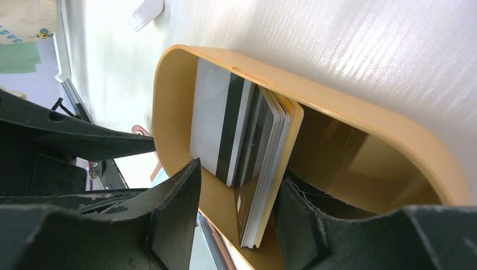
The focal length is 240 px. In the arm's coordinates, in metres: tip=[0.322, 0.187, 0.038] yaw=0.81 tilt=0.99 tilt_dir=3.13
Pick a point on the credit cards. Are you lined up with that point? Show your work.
Credit cards: pixel (256, 140)
Spot straight below the gripper: (248, 158)
Error right in the image ~ 0.007 m
Error up in the image ~ 0.013 m
Image right, in the arm's axes = (cos(yaw), sin(yaw)) = (cos(0.81), sin(0.81)) = (0.689, 0.724)
Image up, in the arm's axes = (-sin(yaw), cos(yaw)) = (-0.724, 0.689)
Move = error right * image right + error up * image up = 0.007 * (0.689, 0.724) + 0.013 * (-0.724, 0.689) = (-0.005, 0.014) m
New position = tip + move = (0.322, 0.187) + (-0.005, 0.014) = (0.317, 0.201) m
Length of the move = sqrt((-0.005)**2 + 0.014**2) = 0.015 m
Lined up (within 0.02 m)? 0.015 < 0.02, so yes
